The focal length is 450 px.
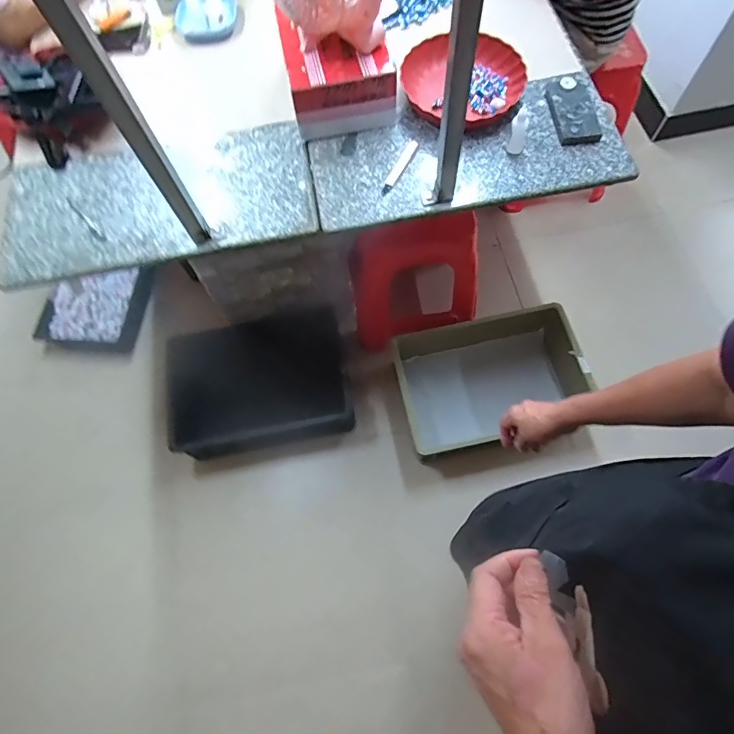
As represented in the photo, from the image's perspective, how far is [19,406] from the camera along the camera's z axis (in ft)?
6.94

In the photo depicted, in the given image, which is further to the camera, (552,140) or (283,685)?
(283,685)

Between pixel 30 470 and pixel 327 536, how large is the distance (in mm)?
1584

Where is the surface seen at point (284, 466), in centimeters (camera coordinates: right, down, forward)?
(-25.0, 30.1, 137.4)

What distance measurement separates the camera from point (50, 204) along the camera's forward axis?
2.909 feet

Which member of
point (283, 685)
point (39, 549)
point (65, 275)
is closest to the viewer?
point (65, 275)

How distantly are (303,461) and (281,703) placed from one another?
628 mm

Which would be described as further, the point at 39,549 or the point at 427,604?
the point at 39,549

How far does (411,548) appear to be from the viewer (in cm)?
133.5

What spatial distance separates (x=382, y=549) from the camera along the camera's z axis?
4.386 ft

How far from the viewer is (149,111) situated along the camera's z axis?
3.124 feet

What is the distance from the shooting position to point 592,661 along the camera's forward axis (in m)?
0.28

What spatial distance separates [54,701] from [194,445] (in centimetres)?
117.6

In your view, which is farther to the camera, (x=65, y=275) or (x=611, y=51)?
(x=611, y=51)

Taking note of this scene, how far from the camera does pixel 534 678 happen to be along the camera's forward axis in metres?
0.26

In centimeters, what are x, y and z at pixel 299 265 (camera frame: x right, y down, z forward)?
(-18.7, -28.2, 125.8)

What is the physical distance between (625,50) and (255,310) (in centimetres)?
127.3

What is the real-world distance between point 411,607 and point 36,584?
155.3 centimetres

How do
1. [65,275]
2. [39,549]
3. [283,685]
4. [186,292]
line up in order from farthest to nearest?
1. [39,549]
2. [186,292]
3. [283,685]
4. [65,275]

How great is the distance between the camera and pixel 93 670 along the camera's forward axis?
1669mm

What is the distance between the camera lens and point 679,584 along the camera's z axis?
0.743 feet

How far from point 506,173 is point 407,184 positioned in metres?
0.19

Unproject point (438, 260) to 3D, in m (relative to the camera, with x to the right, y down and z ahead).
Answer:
(0.198, -0.293, 1.254)
